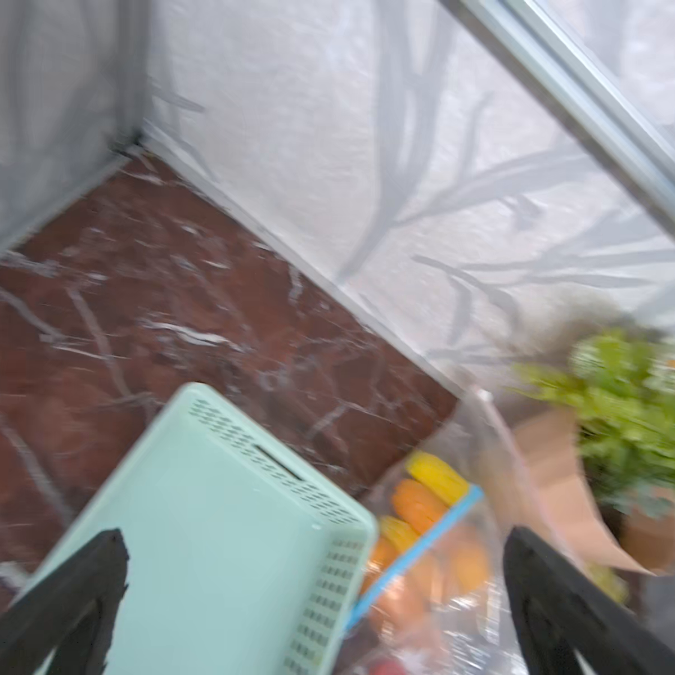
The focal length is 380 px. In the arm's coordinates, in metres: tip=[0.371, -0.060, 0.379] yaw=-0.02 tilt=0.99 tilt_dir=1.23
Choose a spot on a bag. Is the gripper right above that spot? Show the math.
Bag: pixel (433, 578)
Going straight down, the gripper lands at: (155, 536)
Offset right in the picture: about 0.318 m
Offset up in the picture: about -0.044 m
Picture right, in the arm's axes = (cos(yaw), sin(yaw)) = (cos(-0.02), sin(-0.02)) = (1.000, -0.020)
Picture up, in the arm's axes = (-sin(yaw), cos(yaw)) = (0.020, 1.000)
Move = offset right * picture right + offset up * picture up = 0.318 * (1.000, -0.020) + (-0.044) * (0.020, 1.000) = (0.317, -0.050) m
Goal = tip + move = (0.371, -0.060) + (0.317, -0.050) = (0.688, -0.110) m
Distance to move = sqrt(0.317^2 + (-0.050)^2) = 0.321 m
Lined up (within 0.02 m)? 0.321 >= 0.02, so no
